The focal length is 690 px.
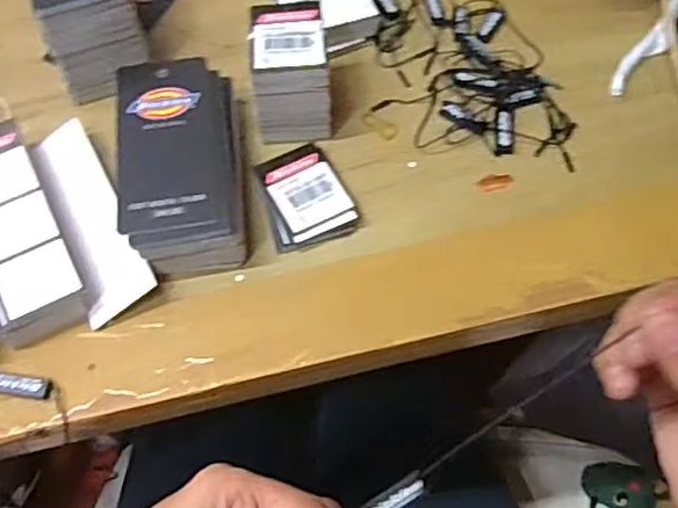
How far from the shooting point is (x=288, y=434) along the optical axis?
58.6 cm

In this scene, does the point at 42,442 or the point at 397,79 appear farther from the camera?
the point at 397,79

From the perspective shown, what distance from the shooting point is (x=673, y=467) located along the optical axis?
0.867ft

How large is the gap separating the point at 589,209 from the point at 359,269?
0.12 meters

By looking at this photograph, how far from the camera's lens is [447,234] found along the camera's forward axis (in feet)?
1.18

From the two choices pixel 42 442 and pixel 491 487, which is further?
pixel 491 487

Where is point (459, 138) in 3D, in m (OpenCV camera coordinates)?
(0.066, -0.063, 0.386)

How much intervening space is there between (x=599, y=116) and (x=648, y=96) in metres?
0.03

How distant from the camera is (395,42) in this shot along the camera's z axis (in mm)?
424

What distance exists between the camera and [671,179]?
1.223ft

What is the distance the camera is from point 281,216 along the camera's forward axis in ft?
1.17

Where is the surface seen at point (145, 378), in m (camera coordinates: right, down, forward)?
(-0.090, 0.058, 0.321)

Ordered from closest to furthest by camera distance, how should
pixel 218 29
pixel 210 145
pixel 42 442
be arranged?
pixel 42 442 → pixel 210 145 → pixel 218 29

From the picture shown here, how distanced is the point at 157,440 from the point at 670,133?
1.400 feet

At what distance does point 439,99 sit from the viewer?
40.0cm

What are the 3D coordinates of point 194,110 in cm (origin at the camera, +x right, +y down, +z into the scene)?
(-7.6, -7.5, 36.5)

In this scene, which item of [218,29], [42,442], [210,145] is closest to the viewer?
[42,442]

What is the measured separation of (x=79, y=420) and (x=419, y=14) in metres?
0.30

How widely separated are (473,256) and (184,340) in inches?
5.89

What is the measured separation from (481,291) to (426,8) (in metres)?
0.19

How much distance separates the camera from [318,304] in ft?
1.11

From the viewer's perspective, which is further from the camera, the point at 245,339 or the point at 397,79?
the point at 397,79

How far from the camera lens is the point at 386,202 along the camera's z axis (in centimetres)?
36.8
